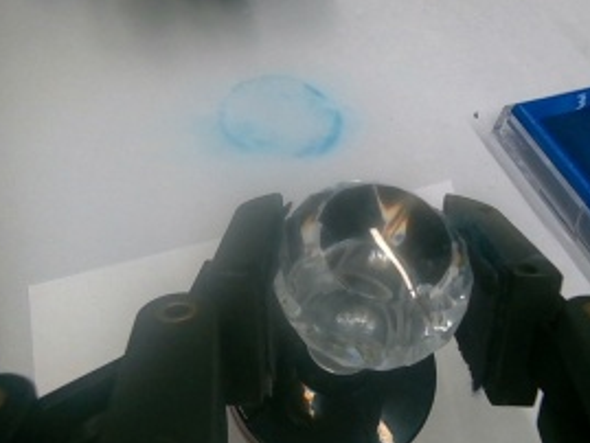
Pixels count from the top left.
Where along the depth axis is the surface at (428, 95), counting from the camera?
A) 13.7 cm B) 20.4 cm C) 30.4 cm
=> B)
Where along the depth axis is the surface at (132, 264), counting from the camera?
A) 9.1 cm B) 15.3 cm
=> B)
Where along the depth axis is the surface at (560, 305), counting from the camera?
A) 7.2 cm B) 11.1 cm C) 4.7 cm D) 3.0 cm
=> A)
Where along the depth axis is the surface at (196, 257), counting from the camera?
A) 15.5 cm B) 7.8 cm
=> A)
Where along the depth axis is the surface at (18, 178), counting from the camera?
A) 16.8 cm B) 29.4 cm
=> A)
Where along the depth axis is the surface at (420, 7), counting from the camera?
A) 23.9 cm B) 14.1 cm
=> A)
